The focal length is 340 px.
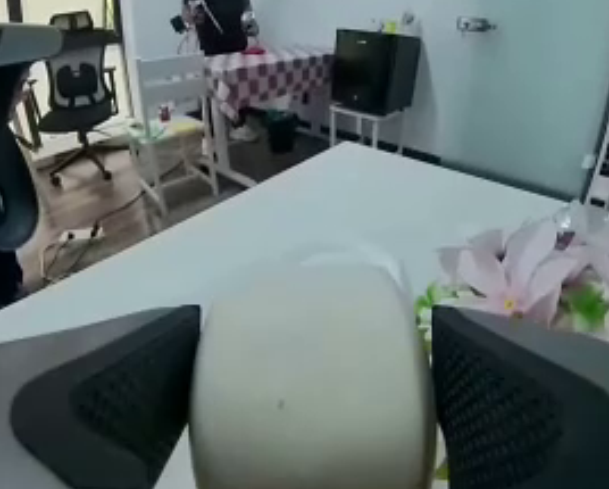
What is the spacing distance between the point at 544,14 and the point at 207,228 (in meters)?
1.98

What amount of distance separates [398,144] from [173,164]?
165.3cm

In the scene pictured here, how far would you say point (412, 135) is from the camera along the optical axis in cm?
225.1

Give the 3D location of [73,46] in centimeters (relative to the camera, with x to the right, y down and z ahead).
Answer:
(-179.9, -137.7, 203.6)

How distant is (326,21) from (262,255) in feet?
8.06

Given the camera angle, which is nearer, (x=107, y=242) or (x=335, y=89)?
(x=107, y=242)

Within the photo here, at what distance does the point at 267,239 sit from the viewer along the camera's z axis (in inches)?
18.39

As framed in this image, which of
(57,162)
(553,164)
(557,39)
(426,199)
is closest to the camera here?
(426,199)

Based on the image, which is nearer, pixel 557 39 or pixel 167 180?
pixel 557 39

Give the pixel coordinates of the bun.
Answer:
(307, 401)

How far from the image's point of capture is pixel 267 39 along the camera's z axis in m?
2.69

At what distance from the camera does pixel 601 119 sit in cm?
138.8

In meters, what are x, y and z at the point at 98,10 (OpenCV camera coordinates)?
(-1.896, -1.944, 2.316)

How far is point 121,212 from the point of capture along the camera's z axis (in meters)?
1.93

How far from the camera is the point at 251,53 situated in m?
2.00

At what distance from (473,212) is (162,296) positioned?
0.44 m

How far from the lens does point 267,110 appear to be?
2692mm

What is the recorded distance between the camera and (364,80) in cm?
186.4
